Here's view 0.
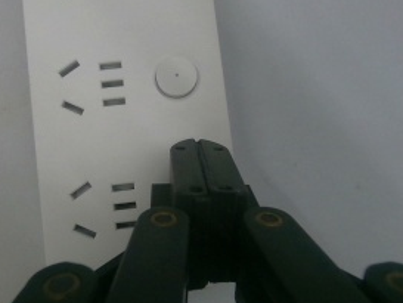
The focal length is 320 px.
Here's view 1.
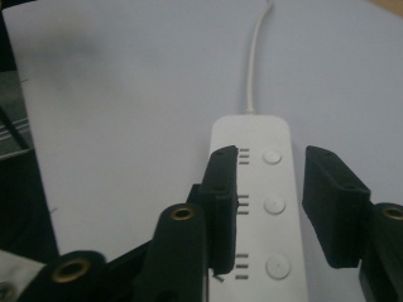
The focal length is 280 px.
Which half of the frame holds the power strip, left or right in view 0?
left
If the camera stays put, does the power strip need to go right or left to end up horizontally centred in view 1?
left
